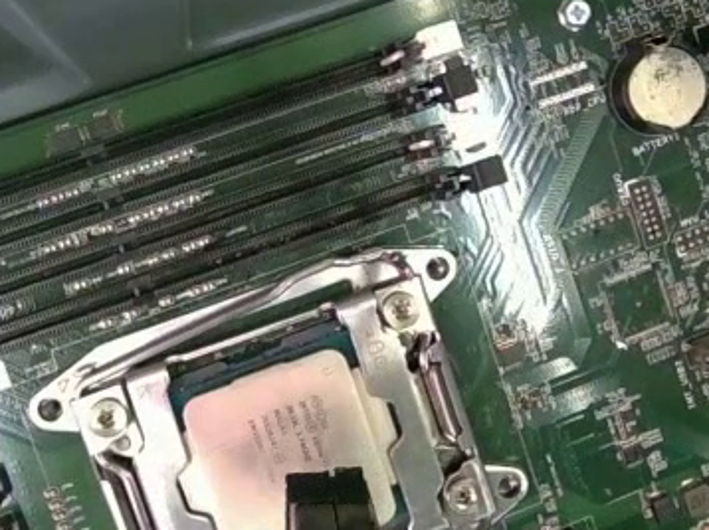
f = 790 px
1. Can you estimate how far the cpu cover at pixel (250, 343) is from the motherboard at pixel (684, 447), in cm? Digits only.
11.3
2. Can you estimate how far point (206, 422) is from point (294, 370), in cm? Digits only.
2.2
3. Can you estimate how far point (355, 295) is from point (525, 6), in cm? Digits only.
8.0
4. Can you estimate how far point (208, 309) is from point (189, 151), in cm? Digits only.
3.6
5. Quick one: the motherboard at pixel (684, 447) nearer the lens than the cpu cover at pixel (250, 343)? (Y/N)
N
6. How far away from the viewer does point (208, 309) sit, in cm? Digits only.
17.7
